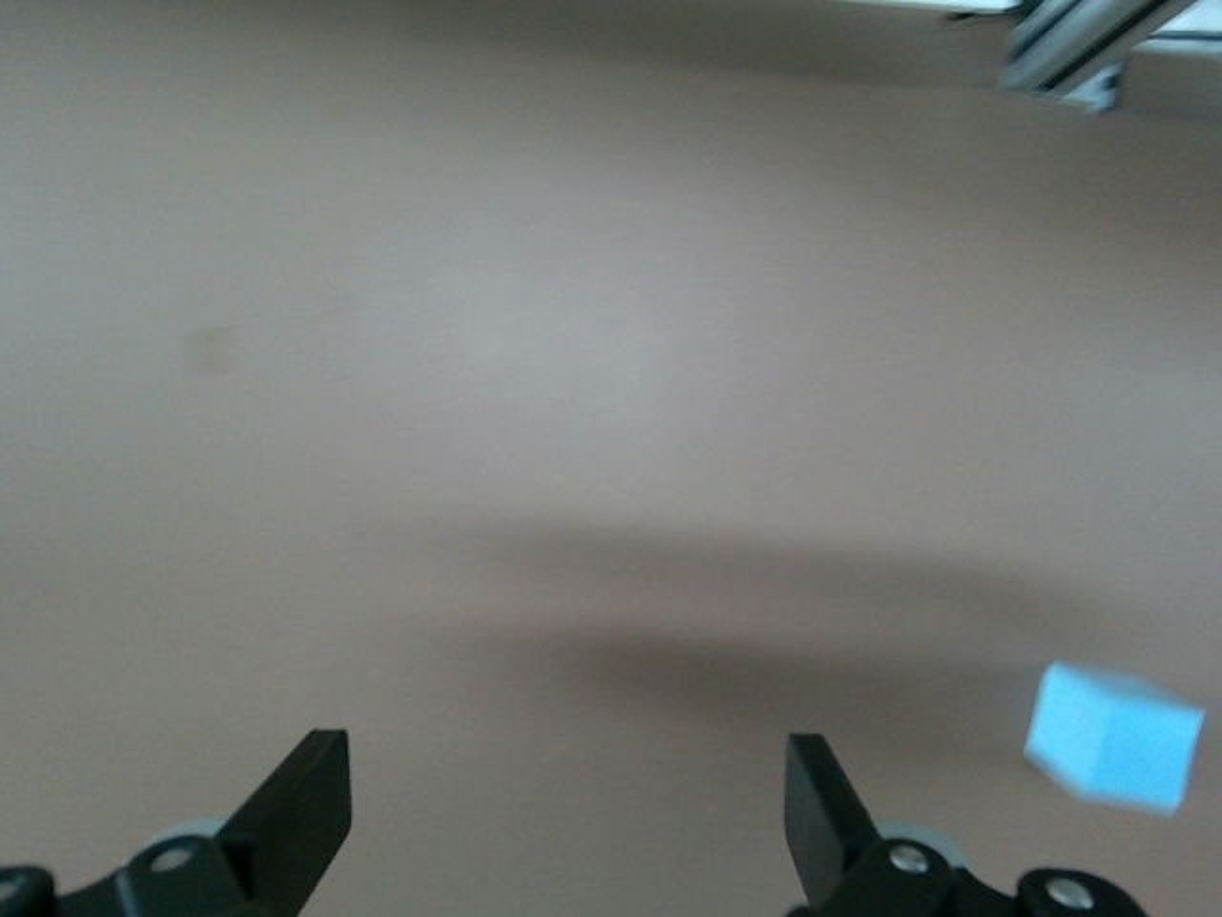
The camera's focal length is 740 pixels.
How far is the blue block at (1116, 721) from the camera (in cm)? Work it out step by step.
Actual span: about 8.6 cm
Opposite edges: (1097, 801), (1128, 676)
Span in the image = sqrt((1128 - 1097)^2 + (801 - 676)^2) = 129 px
Distance = focal length * actual span / span in the image = 740 * 8.6 / 129 = 49.3 cm
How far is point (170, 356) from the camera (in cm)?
49.1
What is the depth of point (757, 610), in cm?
50.4
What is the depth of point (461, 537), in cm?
50.0
